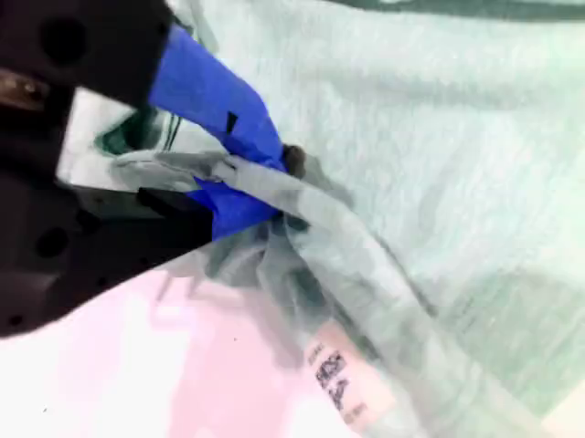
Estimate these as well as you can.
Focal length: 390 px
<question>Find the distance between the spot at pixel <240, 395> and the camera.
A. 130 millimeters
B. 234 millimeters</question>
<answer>A.</answer>
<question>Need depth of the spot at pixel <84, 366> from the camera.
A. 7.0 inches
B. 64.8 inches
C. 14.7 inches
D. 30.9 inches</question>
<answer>A.</answer>
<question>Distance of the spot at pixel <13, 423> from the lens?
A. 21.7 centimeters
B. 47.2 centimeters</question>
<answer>A.</answer>
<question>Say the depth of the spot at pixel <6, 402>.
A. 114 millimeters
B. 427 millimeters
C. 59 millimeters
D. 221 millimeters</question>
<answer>D.</answer>
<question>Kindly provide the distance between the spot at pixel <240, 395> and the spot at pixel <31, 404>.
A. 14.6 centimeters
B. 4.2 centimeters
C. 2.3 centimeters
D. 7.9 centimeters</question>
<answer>A.</answer>
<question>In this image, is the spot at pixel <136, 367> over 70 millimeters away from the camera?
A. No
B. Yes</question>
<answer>B.</answer>
